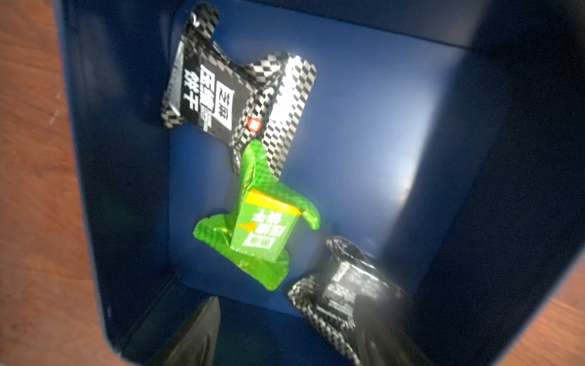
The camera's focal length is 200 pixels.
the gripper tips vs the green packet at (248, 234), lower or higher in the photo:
lower
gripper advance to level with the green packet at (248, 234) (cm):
3.5
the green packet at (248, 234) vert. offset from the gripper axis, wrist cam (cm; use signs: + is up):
0.8
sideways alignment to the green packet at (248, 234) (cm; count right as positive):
-2.4
